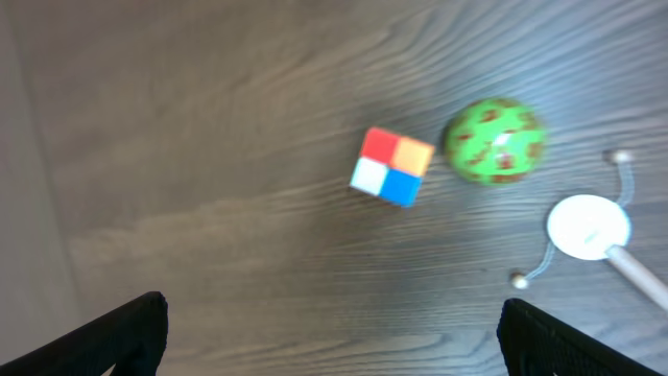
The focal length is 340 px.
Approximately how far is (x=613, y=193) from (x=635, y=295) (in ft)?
0.268

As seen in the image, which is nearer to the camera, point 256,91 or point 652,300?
point 652,300

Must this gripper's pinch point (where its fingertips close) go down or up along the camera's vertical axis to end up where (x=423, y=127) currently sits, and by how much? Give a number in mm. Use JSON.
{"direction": "up", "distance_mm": 88}

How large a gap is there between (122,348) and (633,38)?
0.351m

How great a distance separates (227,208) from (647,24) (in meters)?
0.393

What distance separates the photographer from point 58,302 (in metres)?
0.468

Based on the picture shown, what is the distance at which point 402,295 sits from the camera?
0.319 metres

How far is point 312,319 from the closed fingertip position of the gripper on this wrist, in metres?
0.275

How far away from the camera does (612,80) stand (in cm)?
25.4

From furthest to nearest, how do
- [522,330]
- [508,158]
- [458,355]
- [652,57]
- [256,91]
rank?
[256,91], [458,355], [652,57], [508,158], [522,330]

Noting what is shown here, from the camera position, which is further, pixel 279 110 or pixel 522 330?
pixel 279 110

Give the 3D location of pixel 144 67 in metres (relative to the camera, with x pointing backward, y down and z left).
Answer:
(-0.386, -0.140, 0.219)

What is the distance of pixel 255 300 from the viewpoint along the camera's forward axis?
36.9 cm

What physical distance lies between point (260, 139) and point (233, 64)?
0.275 ft

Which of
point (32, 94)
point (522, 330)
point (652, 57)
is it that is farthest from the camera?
point (32, 94)

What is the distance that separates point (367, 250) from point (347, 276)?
0.114 feet

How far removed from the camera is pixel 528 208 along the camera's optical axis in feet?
0.918

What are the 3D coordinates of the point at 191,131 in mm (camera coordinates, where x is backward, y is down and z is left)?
(-375, -64, 159)

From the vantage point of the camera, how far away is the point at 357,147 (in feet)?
1.047

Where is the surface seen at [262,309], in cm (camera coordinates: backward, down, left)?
(-36.8, 13.1, 7.9)

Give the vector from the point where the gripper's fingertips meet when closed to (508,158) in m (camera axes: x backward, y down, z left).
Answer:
(-0.128, -0.054, -0.116)

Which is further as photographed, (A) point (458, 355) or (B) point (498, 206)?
(A) point (458, 355)

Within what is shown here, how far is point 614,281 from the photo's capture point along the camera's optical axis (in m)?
0.266

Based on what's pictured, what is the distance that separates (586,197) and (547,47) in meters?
0.122

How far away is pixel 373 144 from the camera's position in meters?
0.264

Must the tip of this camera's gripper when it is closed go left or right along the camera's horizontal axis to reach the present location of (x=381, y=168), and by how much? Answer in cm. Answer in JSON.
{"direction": "right", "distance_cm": 3.7}

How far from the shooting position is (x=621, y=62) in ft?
0.825
